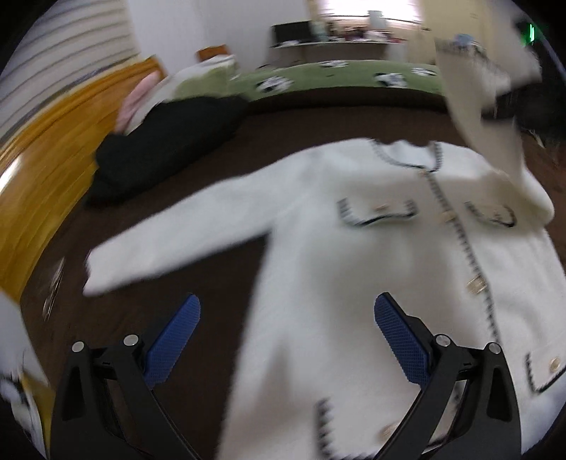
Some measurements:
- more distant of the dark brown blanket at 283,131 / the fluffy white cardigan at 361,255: the dark brown blanket
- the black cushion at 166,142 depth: 48 cm
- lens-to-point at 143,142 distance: 49 cm
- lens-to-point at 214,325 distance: 21 cm
